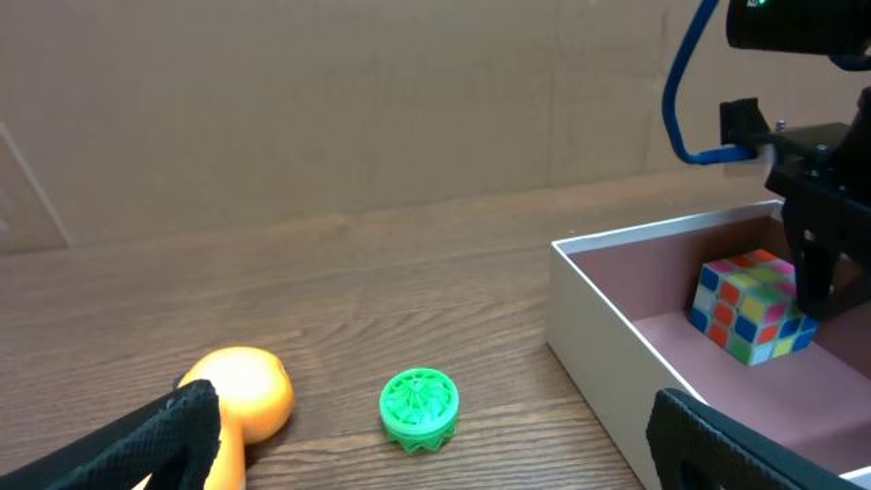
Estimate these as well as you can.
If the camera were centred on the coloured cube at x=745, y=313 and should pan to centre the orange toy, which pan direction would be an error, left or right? Right.
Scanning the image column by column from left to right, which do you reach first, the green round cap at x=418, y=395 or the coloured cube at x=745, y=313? The green round cap.
